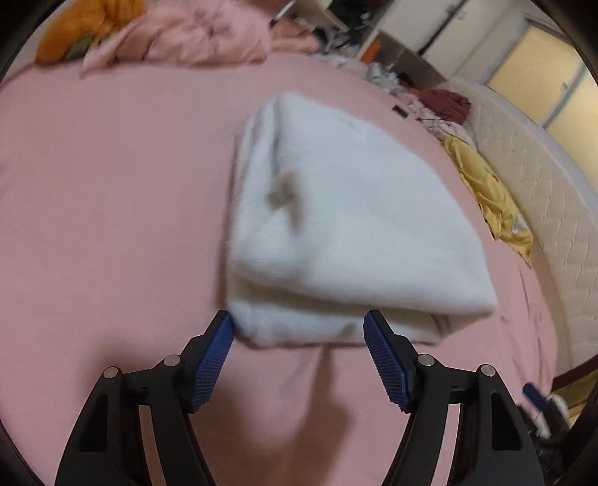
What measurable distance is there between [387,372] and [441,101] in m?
1.482

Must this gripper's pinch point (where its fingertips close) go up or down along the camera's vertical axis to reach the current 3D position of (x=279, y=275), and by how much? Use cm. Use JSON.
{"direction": "up", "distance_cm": 2.6}

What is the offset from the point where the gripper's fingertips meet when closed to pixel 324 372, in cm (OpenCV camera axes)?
(1.7, 4.0, 0.1)

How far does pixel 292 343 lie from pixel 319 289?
0.148 feet

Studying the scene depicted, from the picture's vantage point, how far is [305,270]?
0.311 ft

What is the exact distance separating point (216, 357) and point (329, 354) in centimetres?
8.1

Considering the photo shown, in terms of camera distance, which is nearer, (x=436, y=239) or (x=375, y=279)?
(x=375, y=279)

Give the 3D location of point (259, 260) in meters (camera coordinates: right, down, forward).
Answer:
(-0.016, 0.003, 0.092)

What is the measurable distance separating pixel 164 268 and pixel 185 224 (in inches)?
1.43

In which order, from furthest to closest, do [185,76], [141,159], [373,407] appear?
[185,76] → [141,159] → [373,407]

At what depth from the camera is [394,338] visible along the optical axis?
8.6 centimetres

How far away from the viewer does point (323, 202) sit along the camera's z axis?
111 millimetres

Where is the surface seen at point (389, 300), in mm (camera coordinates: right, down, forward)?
(49, 25, 116)

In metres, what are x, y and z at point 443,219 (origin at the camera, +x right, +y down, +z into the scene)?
(0.121, -0.029, 0.162)

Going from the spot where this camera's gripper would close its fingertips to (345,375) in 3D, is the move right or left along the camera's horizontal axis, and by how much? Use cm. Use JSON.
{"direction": "right", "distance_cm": 3.1}

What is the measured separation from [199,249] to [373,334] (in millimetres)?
114

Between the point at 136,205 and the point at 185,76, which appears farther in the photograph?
the point at 185,76

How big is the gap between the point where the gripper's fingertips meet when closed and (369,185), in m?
0.096

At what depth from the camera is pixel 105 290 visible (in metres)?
0.097

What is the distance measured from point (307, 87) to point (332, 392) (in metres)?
0.568

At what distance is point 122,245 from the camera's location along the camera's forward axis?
4.51 inches

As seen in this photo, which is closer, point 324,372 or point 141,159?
point 324,372

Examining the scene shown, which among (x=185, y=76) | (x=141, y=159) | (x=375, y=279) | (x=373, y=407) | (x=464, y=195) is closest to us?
(x=375, y=279)

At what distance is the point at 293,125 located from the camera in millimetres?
162

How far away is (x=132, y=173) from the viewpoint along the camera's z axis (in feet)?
0.465

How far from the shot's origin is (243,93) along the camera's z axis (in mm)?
289

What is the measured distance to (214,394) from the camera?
3.89 inches
